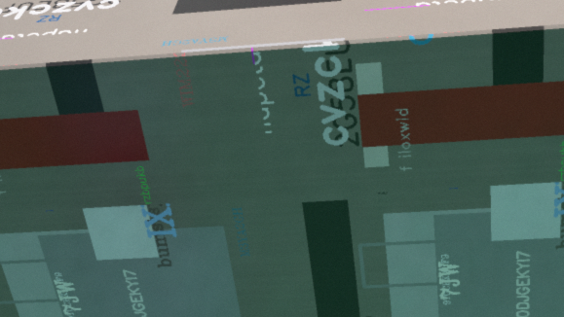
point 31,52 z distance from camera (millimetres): 290
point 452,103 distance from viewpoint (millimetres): 279
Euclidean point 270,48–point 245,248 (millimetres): 71
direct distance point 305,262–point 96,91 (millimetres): 85
